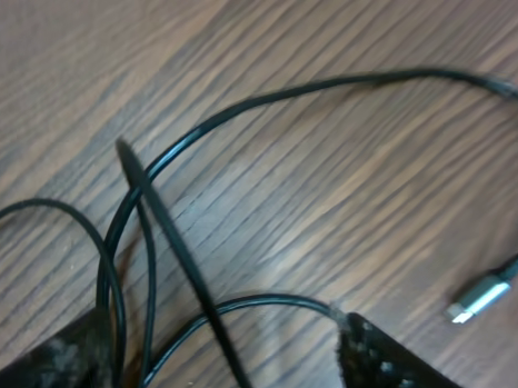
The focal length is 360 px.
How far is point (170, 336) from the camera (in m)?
0.162
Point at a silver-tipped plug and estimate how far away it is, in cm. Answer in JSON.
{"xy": [492, 287], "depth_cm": 17.3}
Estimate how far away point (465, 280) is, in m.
0.179
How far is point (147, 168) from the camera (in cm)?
17.8
